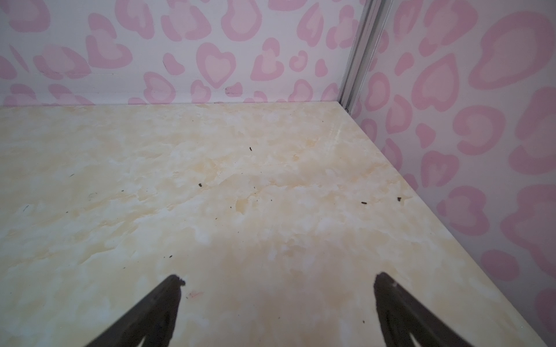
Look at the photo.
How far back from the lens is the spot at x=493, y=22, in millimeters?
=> 228 millimeters
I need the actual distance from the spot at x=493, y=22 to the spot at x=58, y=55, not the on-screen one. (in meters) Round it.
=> 0.62 meters
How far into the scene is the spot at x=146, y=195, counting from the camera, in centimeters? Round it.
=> 23 centimeters
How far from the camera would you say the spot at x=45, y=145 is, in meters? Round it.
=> 0.27 meters
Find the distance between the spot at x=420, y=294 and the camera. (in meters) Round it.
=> 0.18 meters
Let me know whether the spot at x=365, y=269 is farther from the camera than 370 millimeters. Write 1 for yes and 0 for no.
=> 0
